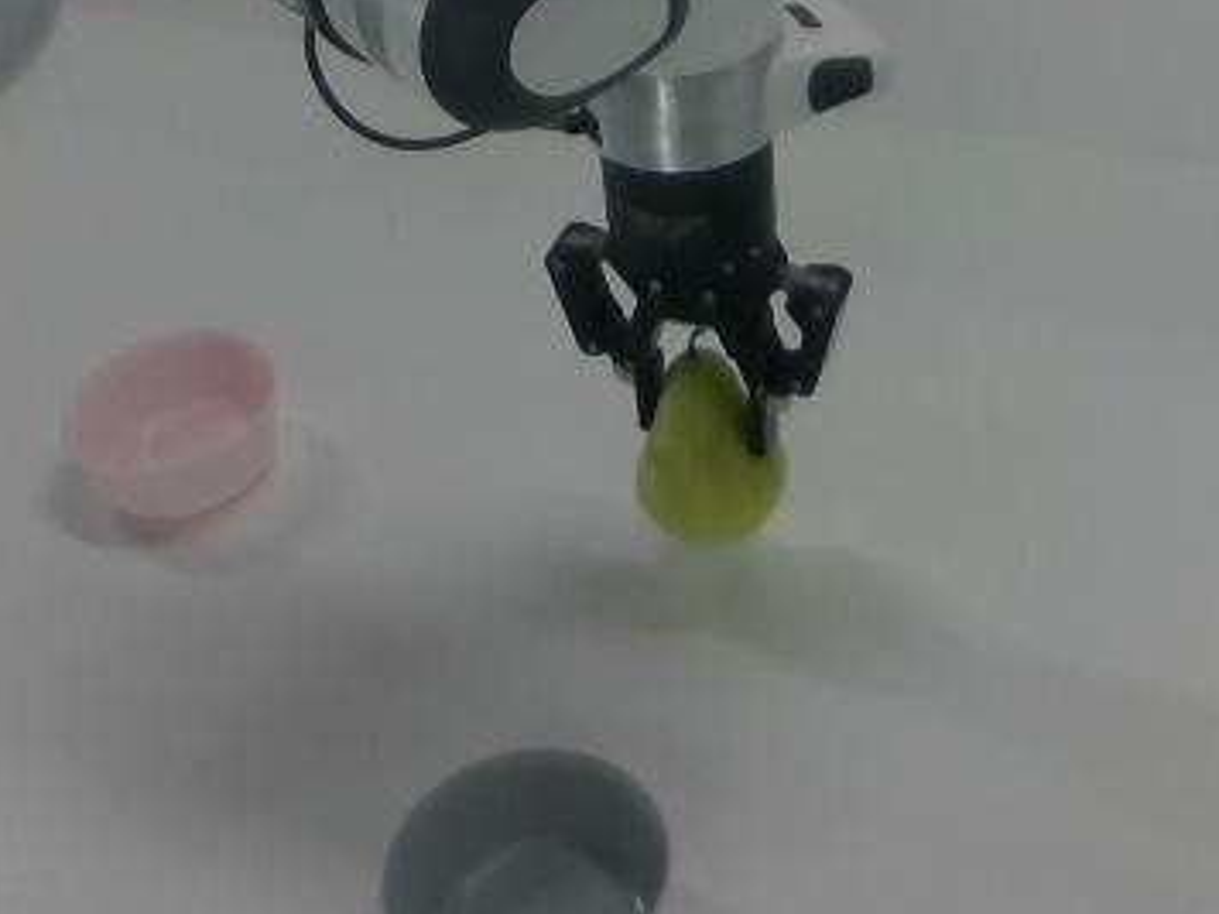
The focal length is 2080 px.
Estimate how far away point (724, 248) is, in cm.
88.1
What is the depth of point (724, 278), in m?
0.913
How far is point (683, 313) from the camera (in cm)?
93.5
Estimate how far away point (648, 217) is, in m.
0.875
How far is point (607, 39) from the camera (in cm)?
76.1
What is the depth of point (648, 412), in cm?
98.3
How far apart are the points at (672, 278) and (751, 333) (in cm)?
4.5
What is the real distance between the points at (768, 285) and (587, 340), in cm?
10.4
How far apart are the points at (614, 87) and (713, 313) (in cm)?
13.5
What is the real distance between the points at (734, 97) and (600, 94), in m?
0.054
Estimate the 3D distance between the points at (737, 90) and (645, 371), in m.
0.188
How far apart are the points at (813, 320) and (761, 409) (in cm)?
6.8
